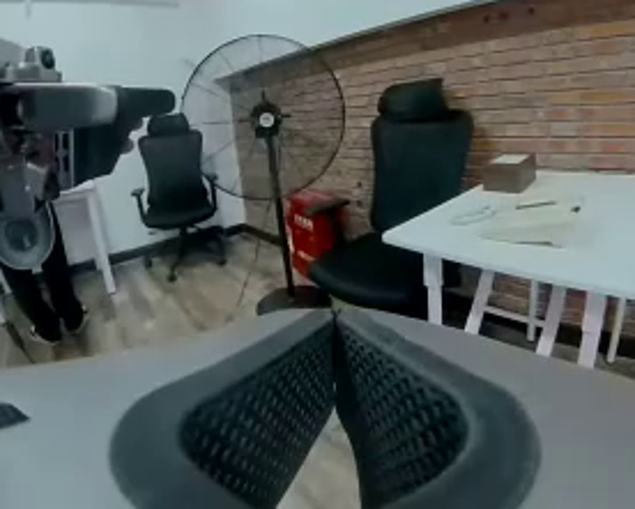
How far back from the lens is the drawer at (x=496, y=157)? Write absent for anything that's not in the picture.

absent

I want to know how far pixel (x=125, y=272) is from the camera.

273 cm

Guess how far pixel (x=56, y=284) is from the lens.

190 cm

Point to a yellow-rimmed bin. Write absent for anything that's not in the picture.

absent

The table at (x=606, y=222) or pixel (x=256, y=309), which one's closer? Write absent for anything that's not in the picture.

the table at (x=606, y=222)

